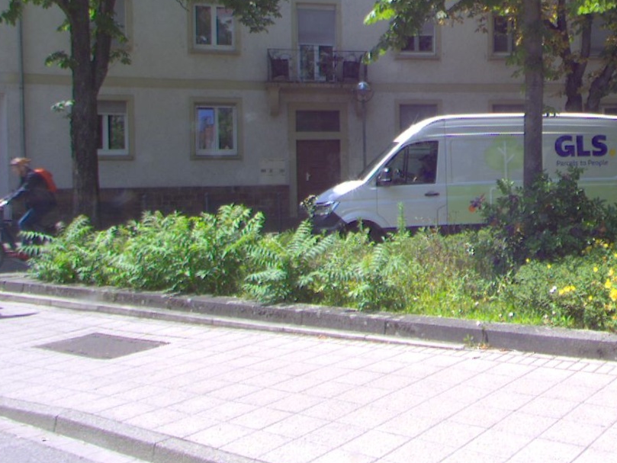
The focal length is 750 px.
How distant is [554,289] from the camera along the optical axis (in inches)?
234

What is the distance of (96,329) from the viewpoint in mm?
8334

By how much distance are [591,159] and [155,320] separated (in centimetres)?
785

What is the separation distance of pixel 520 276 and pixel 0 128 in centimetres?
1937

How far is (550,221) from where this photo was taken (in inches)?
297

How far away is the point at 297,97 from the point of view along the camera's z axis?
2357cm

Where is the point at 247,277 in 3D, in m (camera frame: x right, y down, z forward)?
(-0.62, 0.47, 8.54)

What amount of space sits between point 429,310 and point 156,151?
57.3ft

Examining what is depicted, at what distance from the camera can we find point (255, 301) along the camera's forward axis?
314 inches

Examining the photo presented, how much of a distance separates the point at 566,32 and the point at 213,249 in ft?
47.3

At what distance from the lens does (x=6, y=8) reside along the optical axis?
22176mm

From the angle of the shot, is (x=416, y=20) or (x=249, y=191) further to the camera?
(x=249, y=191)

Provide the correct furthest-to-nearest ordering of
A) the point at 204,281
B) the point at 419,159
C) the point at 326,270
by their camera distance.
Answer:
the point at 419,159 → the point at 204,281 → the point at 326,270

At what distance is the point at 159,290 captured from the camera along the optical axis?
30.3 ft

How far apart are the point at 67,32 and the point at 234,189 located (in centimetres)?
617

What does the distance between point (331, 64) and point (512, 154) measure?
1121 centimetres

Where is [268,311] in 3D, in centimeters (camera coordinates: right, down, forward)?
(-36, 75, 759)

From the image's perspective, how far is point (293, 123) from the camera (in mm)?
23598

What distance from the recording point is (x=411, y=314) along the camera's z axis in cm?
688

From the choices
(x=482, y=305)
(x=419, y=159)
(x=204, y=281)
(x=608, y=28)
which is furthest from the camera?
(x=608, y=28)

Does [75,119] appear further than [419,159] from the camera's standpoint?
Yes

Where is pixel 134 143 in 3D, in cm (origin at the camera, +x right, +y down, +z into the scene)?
(-487, -250, 2311)
